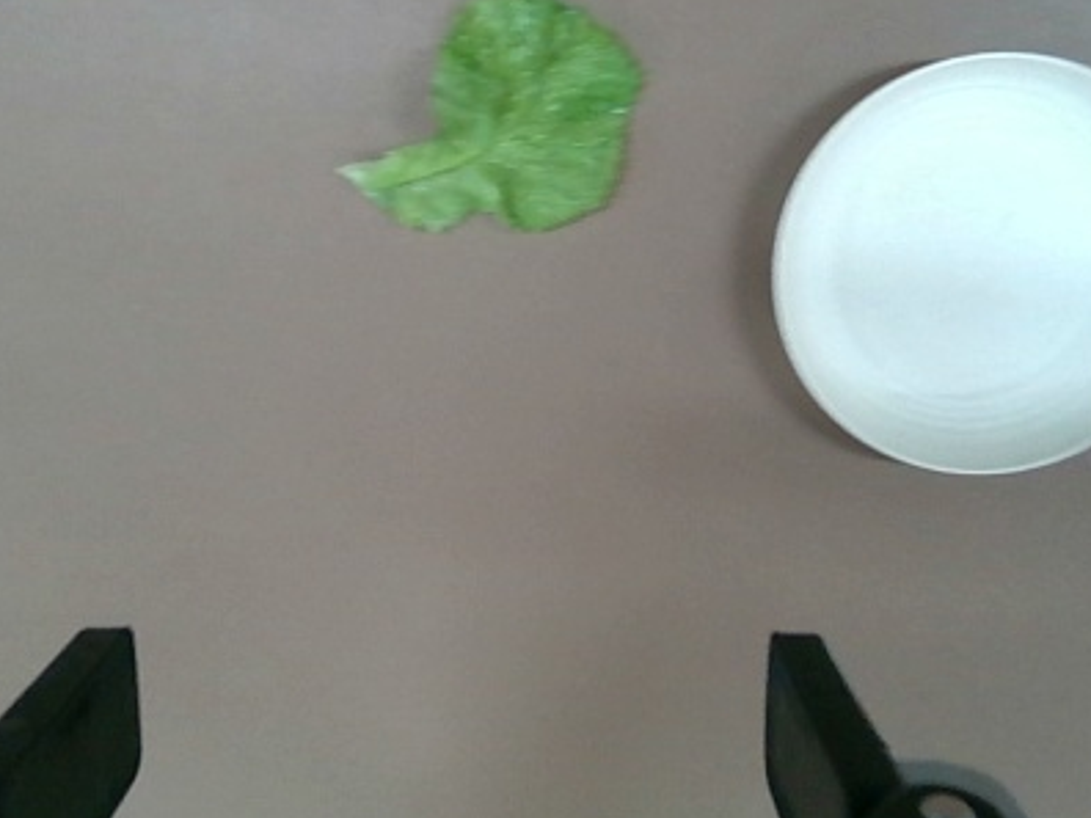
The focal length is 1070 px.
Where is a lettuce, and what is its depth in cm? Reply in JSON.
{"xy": [516, 111], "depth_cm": 58.5}
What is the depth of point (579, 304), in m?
0.608
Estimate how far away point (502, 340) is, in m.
0.613
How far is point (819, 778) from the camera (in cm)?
12.1
